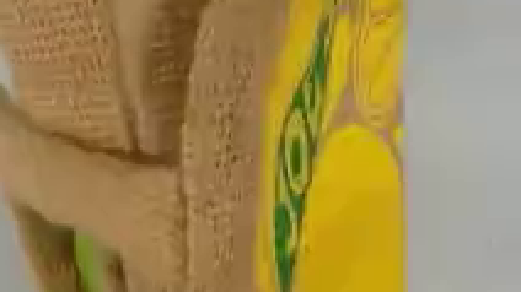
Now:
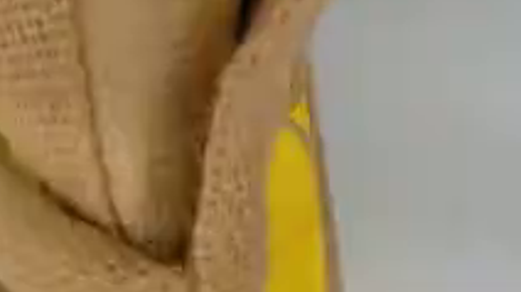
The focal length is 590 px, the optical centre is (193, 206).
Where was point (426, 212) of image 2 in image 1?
[453, 262]
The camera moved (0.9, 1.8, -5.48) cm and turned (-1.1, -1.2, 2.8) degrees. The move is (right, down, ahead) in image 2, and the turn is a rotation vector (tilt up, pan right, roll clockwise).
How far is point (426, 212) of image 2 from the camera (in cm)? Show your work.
Match in image 1: (453, 262)
Lens distortion: small
Without the rotation = (453, 262) rotated by (1.1, 1.2, -2.8) degrees = (470, 238)
Disparity in x = 470 − 426 = 44 px
Pixels from centre = 470 − 193 = 277 px
Depth = (focal length × move right − pixels from centre × move ahead) / disparity = (590 × 0.9 − 277 × (-5.48)) / 44 = (531 − (-1517.96)) / 44 = 2048.96 / 44 = 46.6 cm
